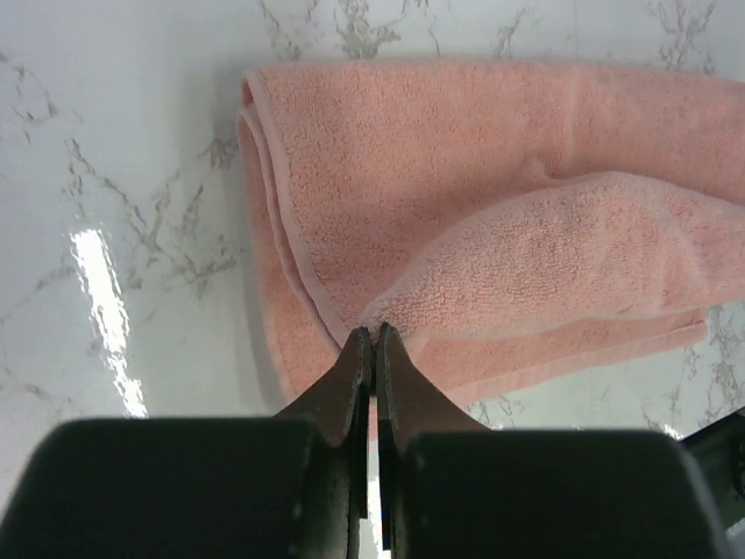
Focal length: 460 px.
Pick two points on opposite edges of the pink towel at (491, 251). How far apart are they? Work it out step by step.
Actual size ≈ 19.3 cm
Opposite edges: (491, 62), (491, 395)
Size in the image = 395 − 62 = 333 px
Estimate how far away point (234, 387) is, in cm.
23.4
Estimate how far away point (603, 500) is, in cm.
3.1
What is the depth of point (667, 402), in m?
0.39
